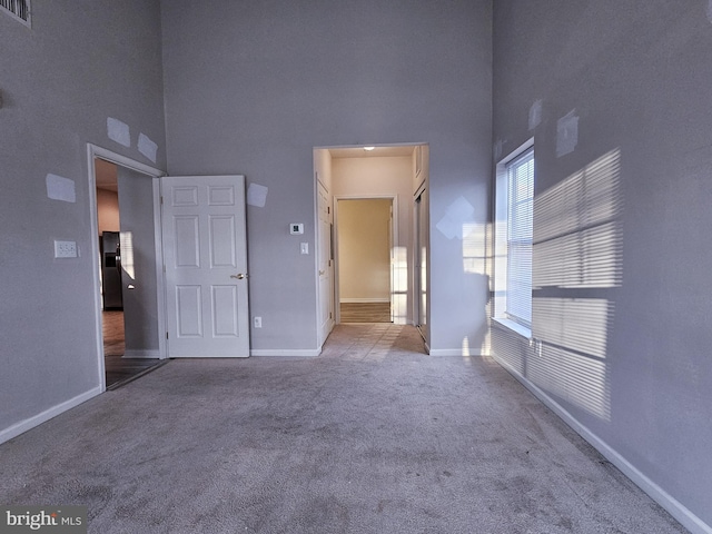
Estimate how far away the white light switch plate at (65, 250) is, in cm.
254.4
